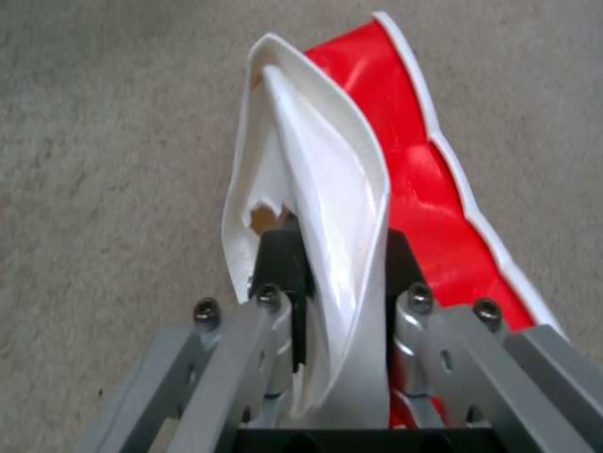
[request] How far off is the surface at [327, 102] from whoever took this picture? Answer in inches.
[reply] 4.7
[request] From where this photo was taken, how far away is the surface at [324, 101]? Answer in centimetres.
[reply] 11.9
